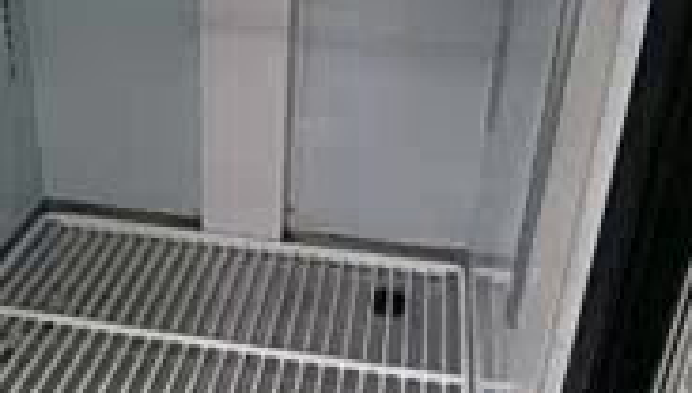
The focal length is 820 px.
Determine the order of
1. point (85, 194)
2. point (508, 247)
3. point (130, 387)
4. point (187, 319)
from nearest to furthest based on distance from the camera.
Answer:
point (508, 247) → point (130, 387) → point (187, 319) → point (85, 194)

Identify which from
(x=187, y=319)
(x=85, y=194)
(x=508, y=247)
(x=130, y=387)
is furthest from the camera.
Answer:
(x=85, y=194)

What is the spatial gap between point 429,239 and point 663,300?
21.87 inches

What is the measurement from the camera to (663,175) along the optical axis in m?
0.298

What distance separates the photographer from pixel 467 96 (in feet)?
2.599

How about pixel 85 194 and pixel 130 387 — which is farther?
pixel 85 194

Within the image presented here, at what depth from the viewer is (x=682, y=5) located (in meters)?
0.268

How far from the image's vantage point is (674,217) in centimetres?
30.6

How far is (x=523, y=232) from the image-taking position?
19.53 inches

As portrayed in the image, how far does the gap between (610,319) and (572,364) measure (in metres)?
0.029

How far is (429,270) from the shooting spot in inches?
33.77

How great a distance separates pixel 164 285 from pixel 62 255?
118 millimetres

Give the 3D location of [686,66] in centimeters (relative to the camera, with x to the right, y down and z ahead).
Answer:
(11.1, -4.4, 27.8)

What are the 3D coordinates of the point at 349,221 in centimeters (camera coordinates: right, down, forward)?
(0.2, 2.4, 87.4)

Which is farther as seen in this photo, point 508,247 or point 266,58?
point 266,58

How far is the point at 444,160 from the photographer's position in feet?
2.721

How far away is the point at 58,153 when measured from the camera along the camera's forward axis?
0.871m

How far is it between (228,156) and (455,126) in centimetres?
22.8

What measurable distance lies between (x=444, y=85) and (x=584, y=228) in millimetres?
470

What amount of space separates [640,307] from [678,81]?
92mm

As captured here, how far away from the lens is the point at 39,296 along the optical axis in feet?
2.515

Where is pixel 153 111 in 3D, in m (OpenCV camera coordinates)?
(-0.201, -0.088, 0.835)

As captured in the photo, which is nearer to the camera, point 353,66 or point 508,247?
point 508,247
